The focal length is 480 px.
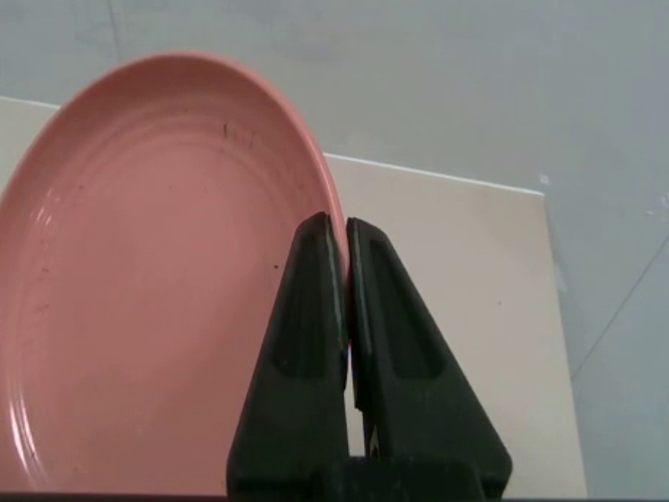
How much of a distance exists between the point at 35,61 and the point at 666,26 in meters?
0.824

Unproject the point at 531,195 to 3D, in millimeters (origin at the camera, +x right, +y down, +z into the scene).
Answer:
(261, -75, 646)

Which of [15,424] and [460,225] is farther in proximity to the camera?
[460,225]

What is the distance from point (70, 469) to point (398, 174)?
56.0 centimetres

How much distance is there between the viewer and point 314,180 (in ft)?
0.428

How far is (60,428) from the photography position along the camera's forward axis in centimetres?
17.2

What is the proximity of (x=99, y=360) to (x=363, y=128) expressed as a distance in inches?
20.61

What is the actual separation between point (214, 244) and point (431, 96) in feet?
1.627

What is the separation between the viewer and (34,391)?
0.180m

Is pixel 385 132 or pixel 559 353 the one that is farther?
pixel 385 132

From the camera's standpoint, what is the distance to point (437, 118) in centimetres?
60.7

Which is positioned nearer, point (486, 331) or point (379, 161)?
point (486, 331)

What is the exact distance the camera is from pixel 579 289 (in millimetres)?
718

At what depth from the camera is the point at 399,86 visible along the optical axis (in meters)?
0.592

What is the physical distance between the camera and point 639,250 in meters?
0.659

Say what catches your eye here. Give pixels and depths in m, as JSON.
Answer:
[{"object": "large pink plate", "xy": [134, 290], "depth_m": 0.175}]

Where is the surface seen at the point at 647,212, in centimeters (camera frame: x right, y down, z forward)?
(39.8, -4.9, 62.4)

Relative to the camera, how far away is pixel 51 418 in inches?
6.89
